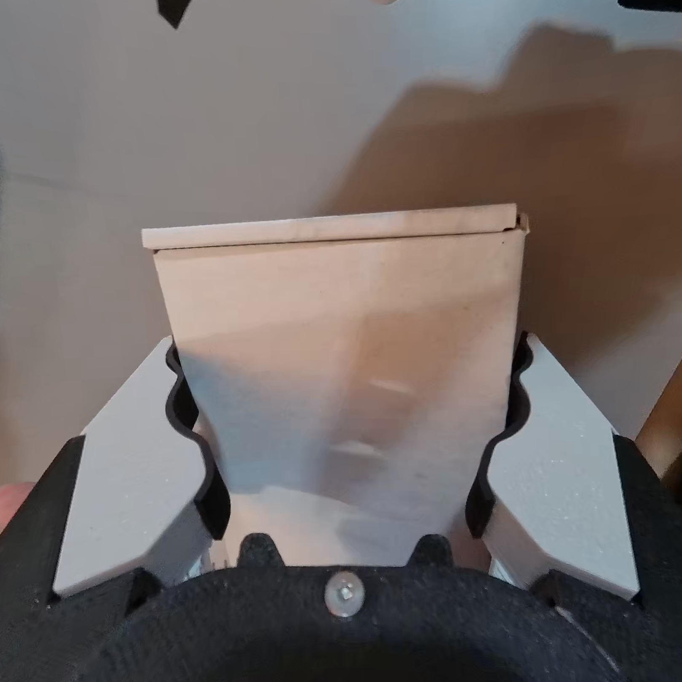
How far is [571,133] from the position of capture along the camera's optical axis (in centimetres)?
14.6

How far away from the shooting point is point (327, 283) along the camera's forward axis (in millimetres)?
92

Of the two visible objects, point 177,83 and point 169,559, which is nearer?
point 169,559

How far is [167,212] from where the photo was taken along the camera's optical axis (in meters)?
0.196

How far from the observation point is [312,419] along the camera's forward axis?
105 millimetres

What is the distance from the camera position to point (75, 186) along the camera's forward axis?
0.684 feet

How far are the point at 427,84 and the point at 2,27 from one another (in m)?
0.242

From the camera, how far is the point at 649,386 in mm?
145

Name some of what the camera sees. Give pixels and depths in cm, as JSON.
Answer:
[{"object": "grey table", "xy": [165, 110], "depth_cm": 19.1}, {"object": "closed white mailer box", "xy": [341, 351], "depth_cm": 9.6}]

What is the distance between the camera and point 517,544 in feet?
0.196

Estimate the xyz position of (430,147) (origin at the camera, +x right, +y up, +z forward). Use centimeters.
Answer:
(4.2, 8.7, 16.0)

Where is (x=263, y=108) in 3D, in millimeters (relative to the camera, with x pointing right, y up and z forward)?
(-38, 113, 178)

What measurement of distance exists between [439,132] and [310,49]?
0.240ft

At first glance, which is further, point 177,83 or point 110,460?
point 177,83

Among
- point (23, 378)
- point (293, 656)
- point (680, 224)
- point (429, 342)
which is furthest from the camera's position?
point (23, 378)

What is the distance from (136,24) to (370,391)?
229mm

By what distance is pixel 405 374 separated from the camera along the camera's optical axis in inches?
3.71

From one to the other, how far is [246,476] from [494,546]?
0.274 feet
